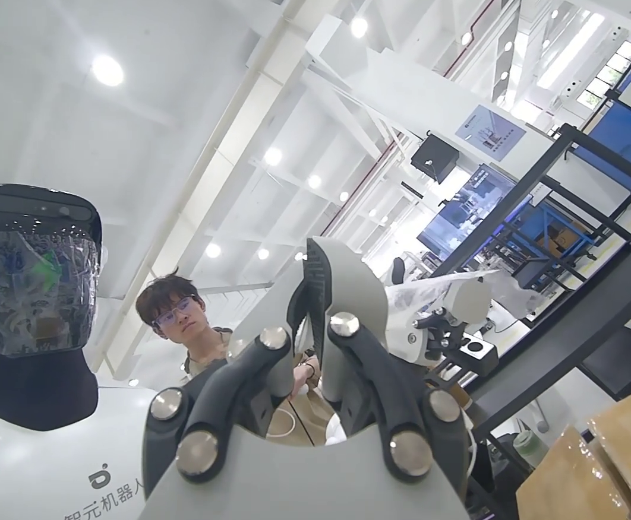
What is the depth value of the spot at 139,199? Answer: about 347.2 centimeters
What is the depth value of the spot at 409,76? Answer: about 333.3 centimeters
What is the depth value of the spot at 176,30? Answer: about 266.5 centimeters
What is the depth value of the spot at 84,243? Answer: about 38.1 centimeters
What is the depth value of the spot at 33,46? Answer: about 211.8 centimeters
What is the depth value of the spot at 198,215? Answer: about 351.1 centimeters
